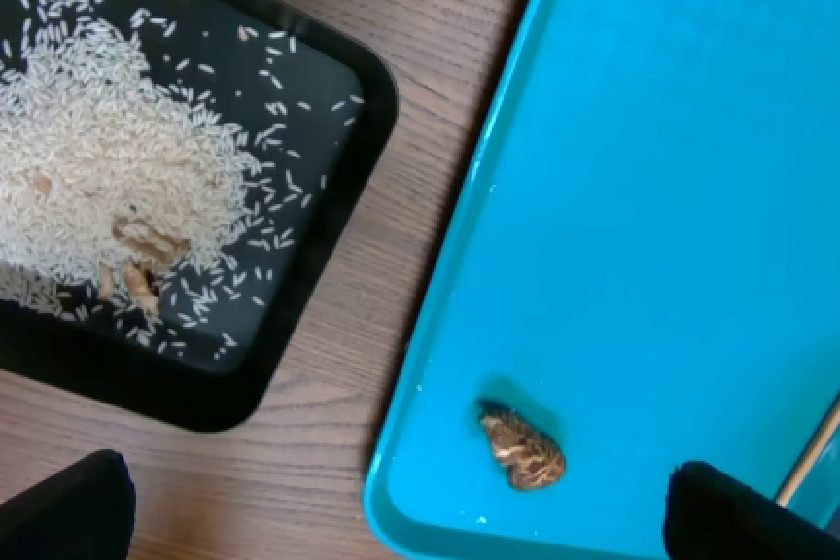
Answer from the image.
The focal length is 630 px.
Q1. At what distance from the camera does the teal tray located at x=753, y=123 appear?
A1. Its depth is about 0.321m.

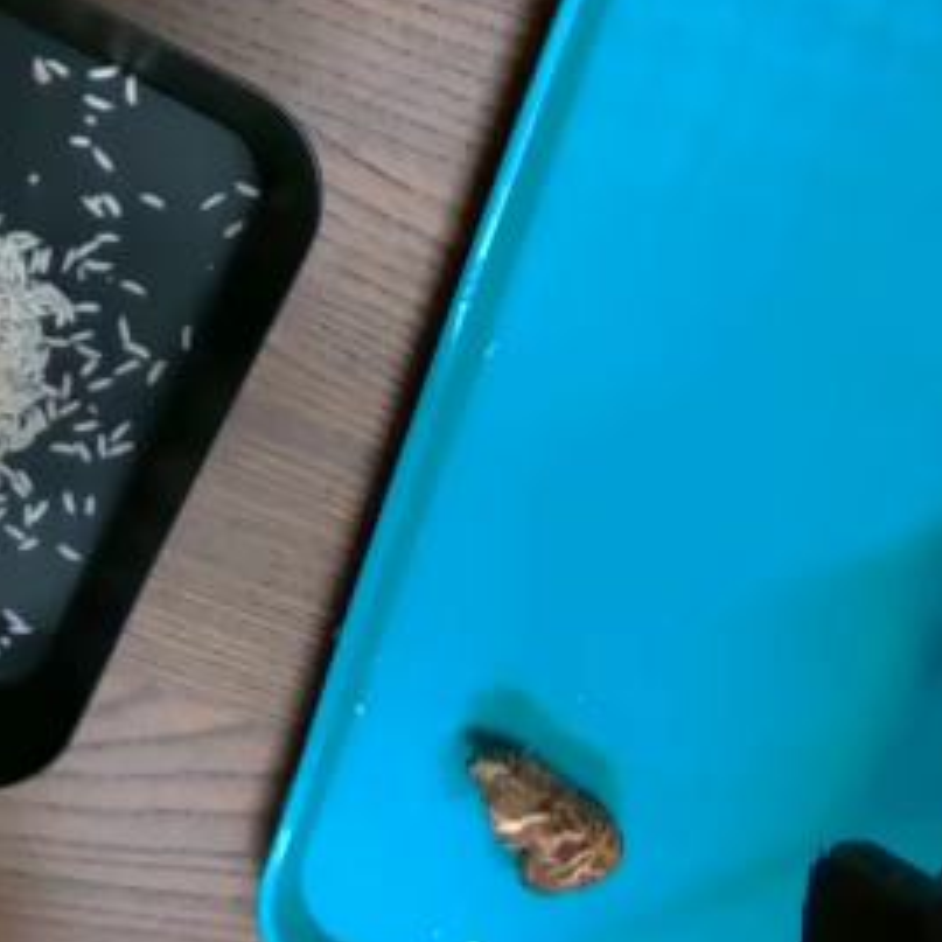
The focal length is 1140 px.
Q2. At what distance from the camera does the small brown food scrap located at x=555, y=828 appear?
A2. Its depth is about 0.331m.

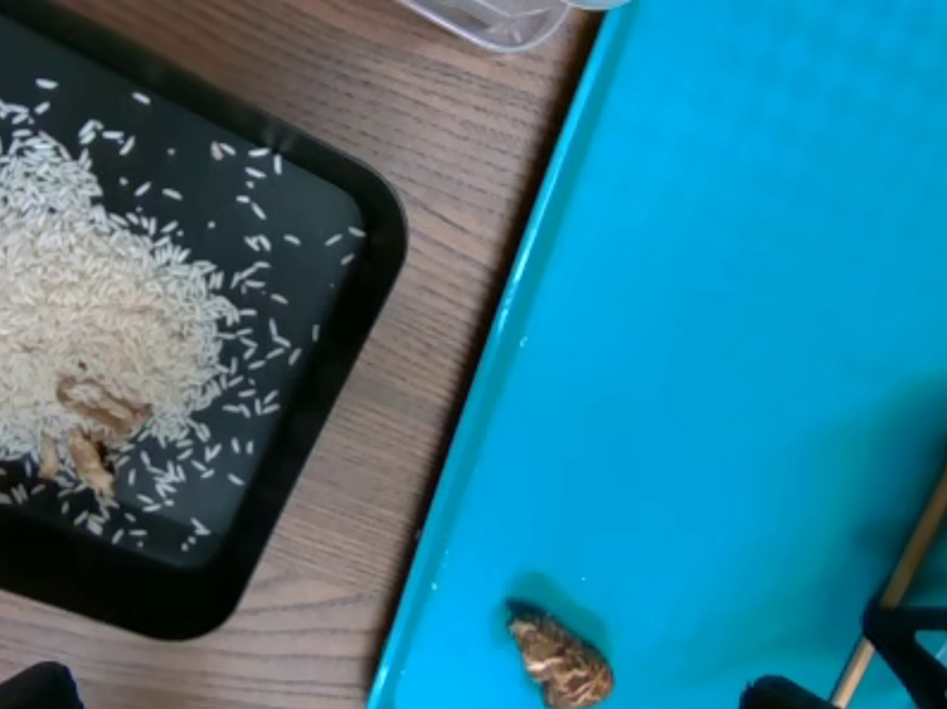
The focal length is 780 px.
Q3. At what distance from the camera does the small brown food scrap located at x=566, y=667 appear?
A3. Its depth is about 0.330m.

